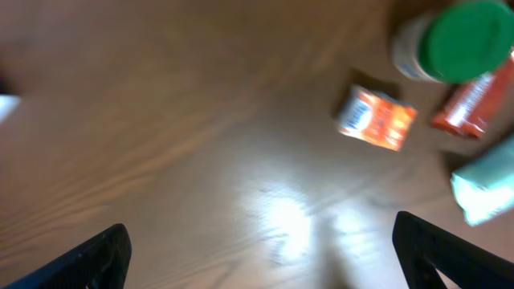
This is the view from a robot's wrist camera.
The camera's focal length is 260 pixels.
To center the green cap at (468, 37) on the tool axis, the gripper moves 0.17 m right and 0.06 m up.
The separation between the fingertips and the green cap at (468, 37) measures 0.24 m.
